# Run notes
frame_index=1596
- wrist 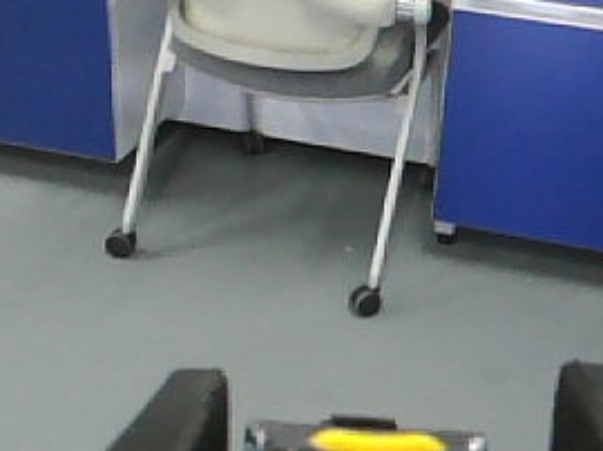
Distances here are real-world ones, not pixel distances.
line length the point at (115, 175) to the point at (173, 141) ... 0.20 m
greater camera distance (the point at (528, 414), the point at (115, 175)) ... the point at (115, 175)
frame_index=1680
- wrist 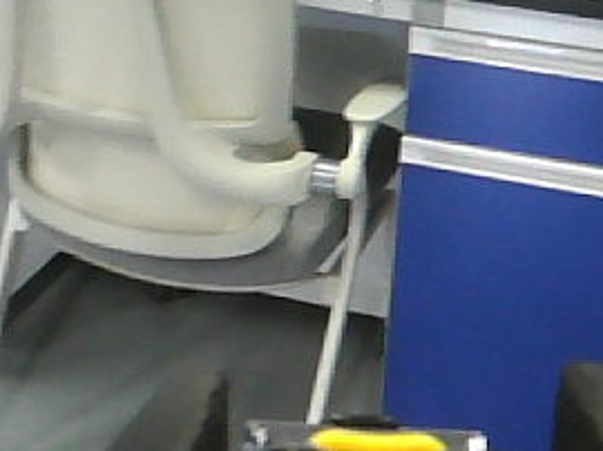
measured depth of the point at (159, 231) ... 1.33 m
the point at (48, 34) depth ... 1.21 m
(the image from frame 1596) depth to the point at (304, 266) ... 2.11 m
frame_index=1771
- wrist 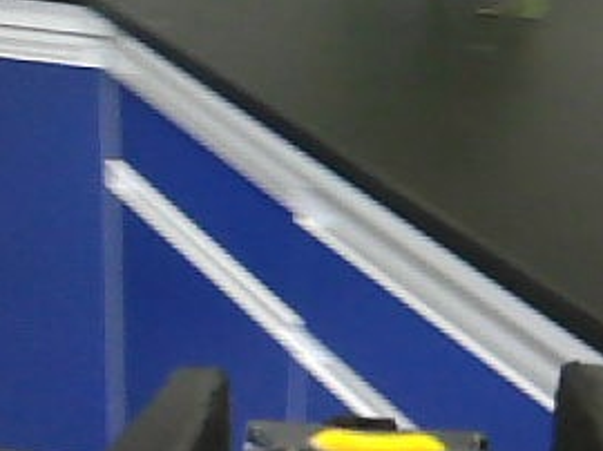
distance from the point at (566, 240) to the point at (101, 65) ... 0.64 m
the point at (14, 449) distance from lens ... 1.55 m
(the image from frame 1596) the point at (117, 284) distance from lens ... 2.04 m
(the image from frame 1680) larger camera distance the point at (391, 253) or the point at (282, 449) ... the point at (391, 253)
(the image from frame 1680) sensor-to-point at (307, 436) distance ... 0.11 m
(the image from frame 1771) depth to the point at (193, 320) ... 1.21 m
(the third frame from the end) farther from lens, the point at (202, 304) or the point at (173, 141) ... the point at (173, 141)
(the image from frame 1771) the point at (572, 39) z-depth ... 1.04 m
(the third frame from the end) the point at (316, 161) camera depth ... 2.49 m
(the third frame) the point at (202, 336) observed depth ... 1.20 m
